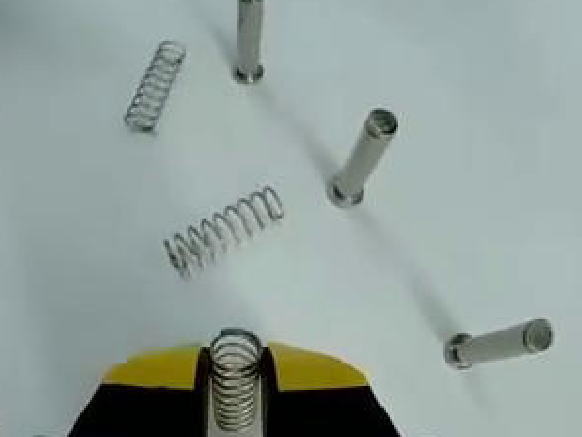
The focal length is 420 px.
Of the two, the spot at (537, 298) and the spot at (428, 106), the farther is the spot at (428, 106).
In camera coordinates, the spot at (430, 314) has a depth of 177 millimetres.
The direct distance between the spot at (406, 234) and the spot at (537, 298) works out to 83 millimetres.
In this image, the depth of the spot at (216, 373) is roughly 115 millimetres.
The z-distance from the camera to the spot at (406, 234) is 190 millimetres.
